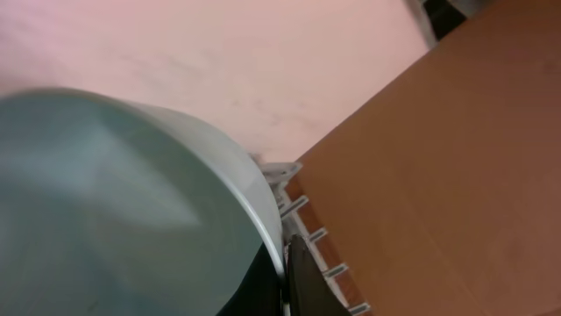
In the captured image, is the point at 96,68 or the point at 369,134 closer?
the point at 96,68

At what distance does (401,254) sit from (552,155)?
25.2 cm

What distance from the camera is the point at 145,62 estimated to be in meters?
0.264

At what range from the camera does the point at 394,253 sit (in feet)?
1.611

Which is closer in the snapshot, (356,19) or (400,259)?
(356,19)

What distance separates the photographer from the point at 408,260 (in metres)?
0.477

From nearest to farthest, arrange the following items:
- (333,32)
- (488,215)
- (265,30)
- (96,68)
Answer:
(96,68)
(265,30)
(333,32)
(488,215)

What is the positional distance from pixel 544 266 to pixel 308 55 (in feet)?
1.374

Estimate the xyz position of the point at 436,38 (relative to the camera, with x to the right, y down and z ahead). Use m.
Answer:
(0.267, -0.199, 0.473)

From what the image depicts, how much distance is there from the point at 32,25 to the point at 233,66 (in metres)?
0.174

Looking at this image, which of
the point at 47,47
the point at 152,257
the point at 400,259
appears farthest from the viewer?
the point at 400,259

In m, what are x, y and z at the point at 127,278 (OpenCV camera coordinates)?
(-0.079, 0.064, 0.148)

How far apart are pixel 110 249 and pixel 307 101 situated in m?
0.362

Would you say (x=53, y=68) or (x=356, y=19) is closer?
(x=53, y=68)

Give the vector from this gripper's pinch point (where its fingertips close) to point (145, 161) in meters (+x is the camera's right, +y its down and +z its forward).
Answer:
(-0.061, -0.033, 0.036)

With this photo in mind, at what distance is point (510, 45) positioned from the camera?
16.24 inches

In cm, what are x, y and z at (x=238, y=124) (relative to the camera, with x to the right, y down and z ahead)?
(-5.7, -4.7, 41.6)

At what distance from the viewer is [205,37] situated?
27.3 centimetres

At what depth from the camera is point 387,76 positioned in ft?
1.658

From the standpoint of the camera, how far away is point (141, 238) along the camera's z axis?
14.6cm

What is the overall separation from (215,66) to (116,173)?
0.676 ft

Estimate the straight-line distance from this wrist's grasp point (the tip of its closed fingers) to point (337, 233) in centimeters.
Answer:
49.4

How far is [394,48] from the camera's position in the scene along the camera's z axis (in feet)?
1.456

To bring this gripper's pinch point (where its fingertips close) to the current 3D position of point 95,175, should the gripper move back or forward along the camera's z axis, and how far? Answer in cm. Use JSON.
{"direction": "forward", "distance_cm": 3.5}

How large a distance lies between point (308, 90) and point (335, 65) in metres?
0.053

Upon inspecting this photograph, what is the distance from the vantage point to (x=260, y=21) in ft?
0.952

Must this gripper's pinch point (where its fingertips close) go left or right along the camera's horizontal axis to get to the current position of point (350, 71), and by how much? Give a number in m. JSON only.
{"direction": "right", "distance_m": 0.113}
